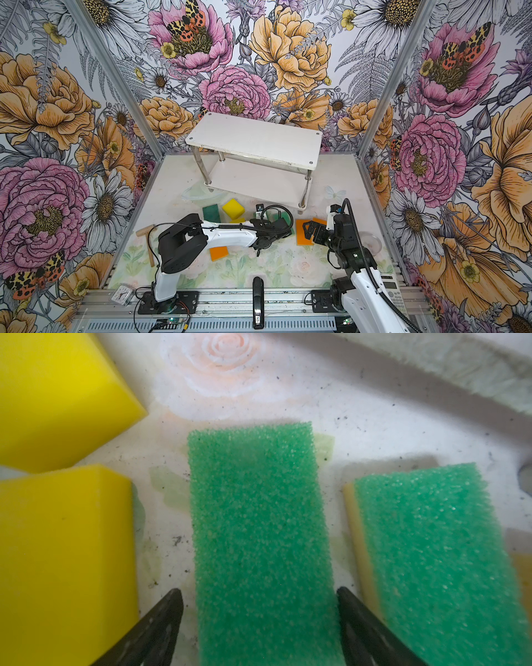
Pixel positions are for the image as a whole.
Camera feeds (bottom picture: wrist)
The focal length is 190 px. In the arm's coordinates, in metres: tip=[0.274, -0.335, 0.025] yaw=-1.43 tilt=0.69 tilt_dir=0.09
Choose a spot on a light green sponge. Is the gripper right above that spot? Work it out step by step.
Light green sponge: at (259, 520)
Spot straight below the gripper: (258, 602)
Offset right in the image ≈ 0.000 m
Offset up in the image ≈ 0.037 m
Image right, in the arm's axes = (cos(yaw), sin(yaw)) = (cos(-1.43), sin(-1.43)) = (0.140, -0.990)
Image up, in the arm's axes = (-sin(yaw), cos(yaw)) = (0.990, 0.140)
Move = offset right × image right + offset up × image up = 0.000 × (0.140, -0.990) + 0.037 × (0.990, 0.140) = (0.037, 0.005) m
New position = tip + move = (0.274, -0.335) + (0.037, 0.005) = (0.311, -0.330) m
Distance to move = √(0.037² + 0.005²) = 0.037 m
Lined up (within 0.02 m)? 0.037 ≥ 0.02, so no
